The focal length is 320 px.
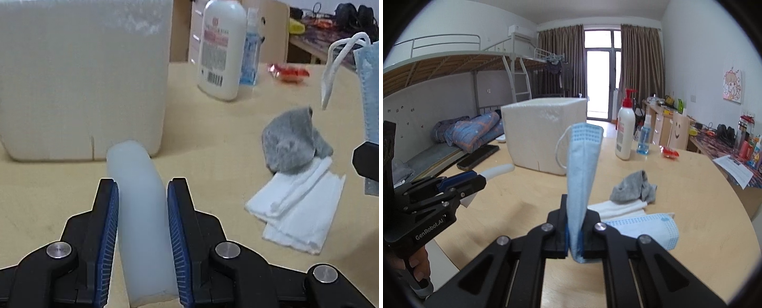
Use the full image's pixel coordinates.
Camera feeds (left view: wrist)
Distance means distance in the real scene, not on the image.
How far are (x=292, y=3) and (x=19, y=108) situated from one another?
1.919m

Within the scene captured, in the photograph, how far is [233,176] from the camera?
32.1cm

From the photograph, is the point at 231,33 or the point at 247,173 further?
the point at 231,33

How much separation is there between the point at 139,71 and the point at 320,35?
3.234 feet

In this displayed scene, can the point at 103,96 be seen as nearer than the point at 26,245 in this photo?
No

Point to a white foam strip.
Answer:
(142, 213)

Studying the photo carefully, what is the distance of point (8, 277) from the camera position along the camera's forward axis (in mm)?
71

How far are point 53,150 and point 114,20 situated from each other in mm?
138

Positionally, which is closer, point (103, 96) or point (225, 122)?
point (103, 96)

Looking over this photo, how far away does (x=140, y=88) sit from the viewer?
0.928 ft

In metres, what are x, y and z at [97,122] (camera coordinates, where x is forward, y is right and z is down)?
(0.290, -0.084, -0.028)

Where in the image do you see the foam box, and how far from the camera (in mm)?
(76, 71), 256 mm

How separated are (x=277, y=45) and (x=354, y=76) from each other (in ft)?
1.334

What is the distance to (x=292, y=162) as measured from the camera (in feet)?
1.021

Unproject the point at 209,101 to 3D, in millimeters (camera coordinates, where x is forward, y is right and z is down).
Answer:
(468, 30, -76)

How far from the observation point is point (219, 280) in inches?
3.12

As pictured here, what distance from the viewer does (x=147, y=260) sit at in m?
0.112

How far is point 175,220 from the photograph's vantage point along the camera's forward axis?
0.103 meters

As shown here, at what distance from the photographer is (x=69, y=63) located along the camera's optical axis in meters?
0.251
